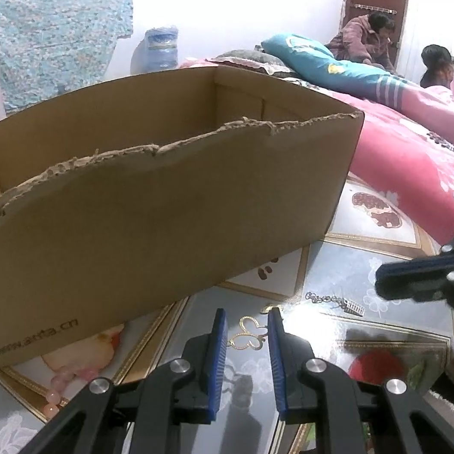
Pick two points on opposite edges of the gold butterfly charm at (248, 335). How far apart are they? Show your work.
True span ≈ 1.6 cm
Edge pixels: (240, 331), (263, 344)
Apparent span = sqrt((263 - 240)^2 + (344 - 331)^2) = 26 px
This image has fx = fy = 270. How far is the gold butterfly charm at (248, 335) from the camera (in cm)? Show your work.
Distance from the camera = focal length * true span / apparent span = 270 * 1.6 / 26 = 16.6 cm
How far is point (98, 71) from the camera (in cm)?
143.0
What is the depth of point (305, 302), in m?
0.177
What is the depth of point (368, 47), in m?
1.312
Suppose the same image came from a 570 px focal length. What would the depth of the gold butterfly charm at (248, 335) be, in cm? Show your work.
Distance from the camera = focal length * true span / apparent span = 570 * 1.6 / 26 = 35.1 cm
